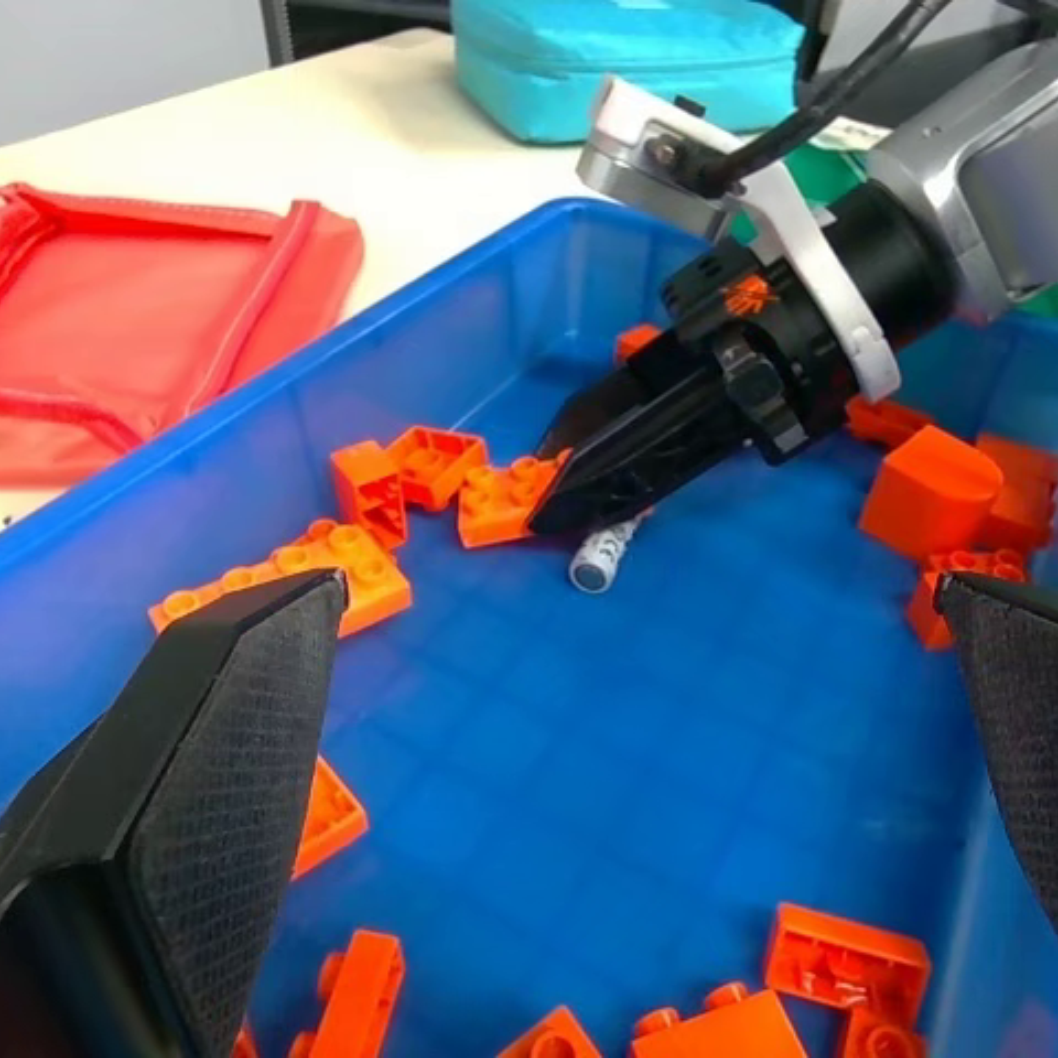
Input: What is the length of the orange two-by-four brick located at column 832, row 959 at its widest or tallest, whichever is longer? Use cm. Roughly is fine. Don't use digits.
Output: Three centimetres.
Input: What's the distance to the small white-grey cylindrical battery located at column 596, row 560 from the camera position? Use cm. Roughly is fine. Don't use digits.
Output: Twenty-six centimetres.
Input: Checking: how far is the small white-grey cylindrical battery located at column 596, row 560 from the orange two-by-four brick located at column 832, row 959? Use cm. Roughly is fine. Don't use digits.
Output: Twelve centimetres.
